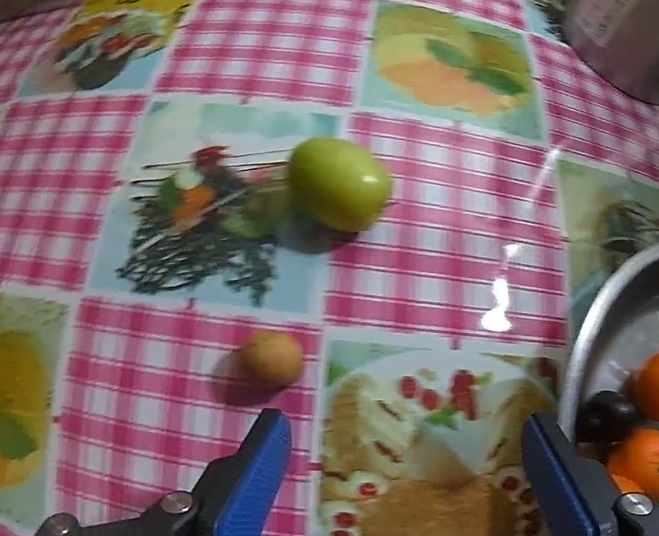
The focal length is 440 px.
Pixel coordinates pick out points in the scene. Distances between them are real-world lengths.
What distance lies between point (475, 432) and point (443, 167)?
0.136m

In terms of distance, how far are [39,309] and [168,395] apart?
0.087 m

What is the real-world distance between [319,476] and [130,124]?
210 millimetres

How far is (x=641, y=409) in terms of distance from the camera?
0.169 meters

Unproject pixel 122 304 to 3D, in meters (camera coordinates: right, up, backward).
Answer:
(-0.099, -0.016, -0.191)

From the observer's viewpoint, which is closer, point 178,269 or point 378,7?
point 178,269

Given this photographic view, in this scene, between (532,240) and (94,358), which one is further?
(532,240)

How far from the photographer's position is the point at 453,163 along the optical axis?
0.226 m

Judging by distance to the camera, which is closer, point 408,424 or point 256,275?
point 408,424

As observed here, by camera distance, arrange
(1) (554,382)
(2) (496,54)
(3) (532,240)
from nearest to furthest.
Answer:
(1) (554,382) < (3) (532,240) < (2) (496,54)

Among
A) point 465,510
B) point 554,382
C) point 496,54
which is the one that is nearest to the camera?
point 465,510

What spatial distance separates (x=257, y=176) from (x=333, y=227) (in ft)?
0.172

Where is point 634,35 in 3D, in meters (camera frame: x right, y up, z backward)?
(0.208, 0.175, -0.226)

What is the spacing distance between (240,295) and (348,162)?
7.5 cm

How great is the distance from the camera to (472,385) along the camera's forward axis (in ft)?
0.602

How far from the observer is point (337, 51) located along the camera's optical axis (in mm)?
249

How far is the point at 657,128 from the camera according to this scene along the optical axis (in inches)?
10.02

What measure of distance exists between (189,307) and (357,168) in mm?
96

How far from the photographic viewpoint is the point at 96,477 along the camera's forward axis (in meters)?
0.162

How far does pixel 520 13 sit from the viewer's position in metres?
0.288

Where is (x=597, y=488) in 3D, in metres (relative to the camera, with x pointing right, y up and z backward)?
(0.055, -0.047, -0.071)

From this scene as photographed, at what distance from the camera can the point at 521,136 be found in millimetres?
236

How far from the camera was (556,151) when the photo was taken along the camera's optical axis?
23.4 centimetres
